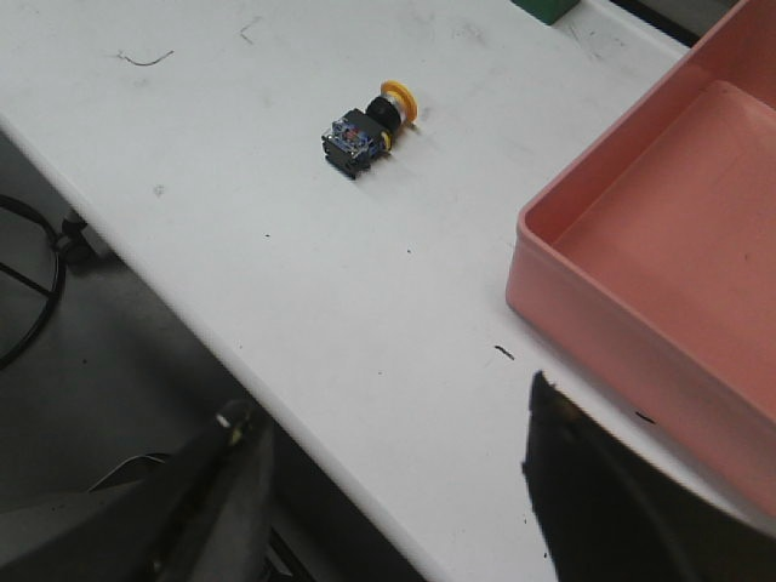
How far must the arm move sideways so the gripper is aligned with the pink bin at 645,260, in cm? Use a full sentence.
The lateral offset of the pink bin at 645,260 from the gripper fingertips is 18.4 cm to the right.
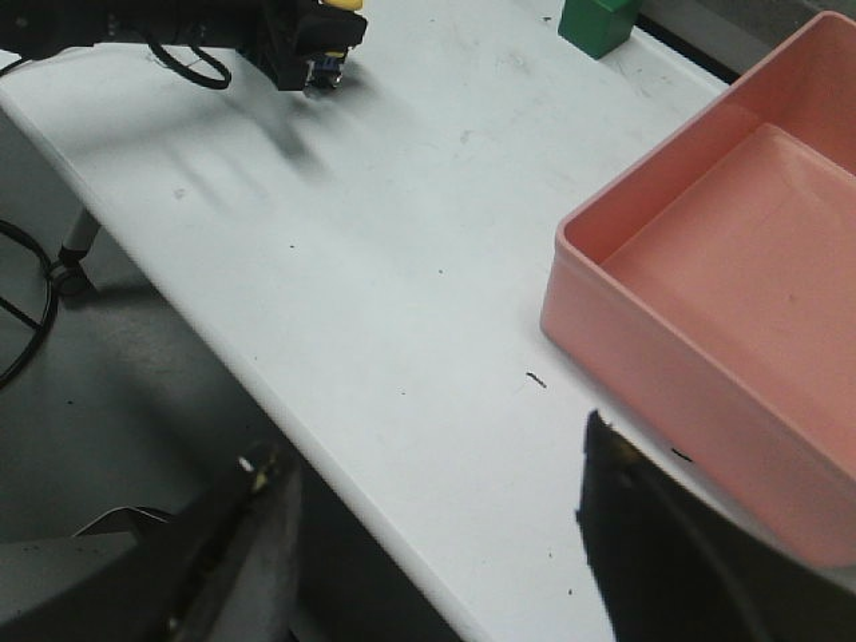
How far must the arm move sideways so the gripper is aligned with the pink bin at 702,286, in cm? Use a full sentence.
The lateral offset of the pink bin at 702,286 from the gripper fingertips is 19.0 cm to the right.
